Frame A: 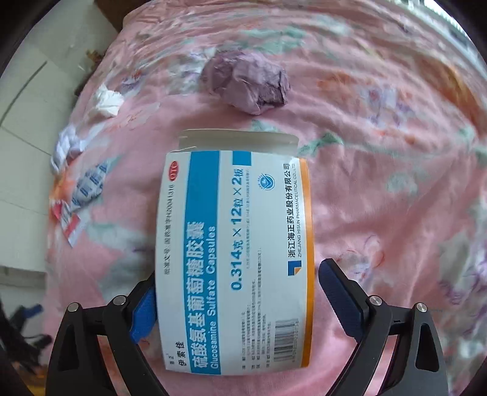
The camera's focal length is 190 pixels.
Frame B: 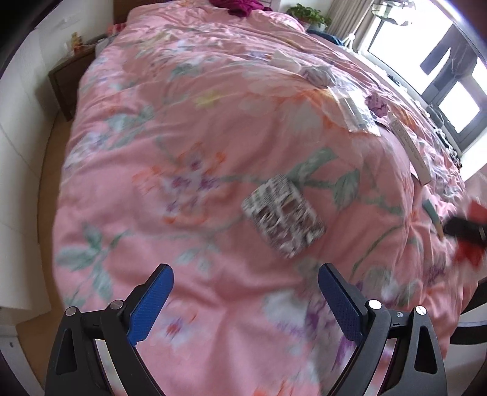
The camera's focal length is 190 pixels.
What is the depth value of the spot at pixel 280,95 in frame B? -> 19.2 cm
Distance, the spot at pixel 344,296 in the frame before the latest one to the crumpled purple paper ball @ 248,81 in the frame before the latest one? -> 13.6 cm
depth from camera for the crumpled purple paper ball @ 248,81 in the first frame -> 10.1 cm
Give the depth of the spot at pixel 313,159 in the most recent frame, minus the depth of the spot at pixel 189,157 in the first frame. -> 9.2 cm
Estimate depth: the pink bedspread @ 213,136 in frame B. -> 21.2 cm
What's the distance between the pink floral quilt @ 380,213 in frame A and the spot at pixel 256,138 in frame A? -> 10.3 cm
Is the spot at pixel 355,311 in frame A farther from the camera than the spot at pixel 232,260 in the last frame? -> no
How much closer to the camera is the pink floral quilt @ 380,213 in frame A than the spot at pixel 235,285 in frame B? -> 6.1 cm
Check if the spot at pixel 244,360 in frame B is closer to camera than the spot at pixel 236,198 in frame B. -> yes
